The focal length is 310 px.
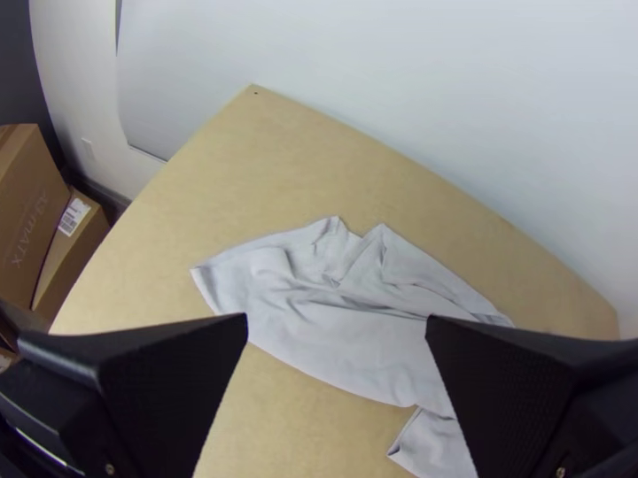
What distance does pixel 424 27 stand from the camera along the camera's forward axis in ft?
1.215

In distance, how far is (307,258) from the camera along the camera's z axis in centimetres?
37.7

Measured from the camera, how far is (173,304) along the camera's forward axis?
0.302 m

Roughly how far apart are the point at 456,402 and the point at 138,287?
0.328 meters

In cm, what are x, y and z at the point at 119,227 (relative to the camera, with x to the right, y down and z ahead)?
(-24.7, -1.4, 32.0)

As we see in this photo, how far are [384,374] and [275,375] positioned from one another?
5.02 inches

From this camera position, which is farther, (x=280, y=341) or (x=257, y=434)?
(x=280, y=341)

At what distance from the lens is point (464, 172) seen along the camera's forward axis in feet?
1.839

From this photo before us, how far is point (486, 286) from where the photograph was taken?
1.499 feet

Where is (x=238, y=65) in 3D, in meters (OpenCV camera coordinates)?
(-0.160, -0.337, 0.514)

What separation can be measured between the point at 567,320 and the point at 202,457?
716 millimetres

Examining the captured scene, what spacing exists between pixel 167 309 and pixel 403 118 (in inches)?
19.12

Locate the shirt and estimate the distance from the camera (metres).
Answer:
(346, 337), 0.339 metres

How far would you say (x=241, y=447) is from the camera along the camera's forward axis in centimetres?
24.8

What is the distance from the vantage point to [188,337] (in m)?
0.068

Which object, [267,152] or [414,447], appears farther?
[267,152]

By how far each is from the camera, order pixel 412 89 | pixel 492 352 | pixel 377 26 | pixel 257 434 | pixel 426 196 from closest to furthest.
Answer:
pixel 492 352, pixel 257 434, pixel 377 26, pixel 412 89, pixel 426 196

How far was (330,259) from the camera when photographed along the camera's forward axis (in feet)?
1.267
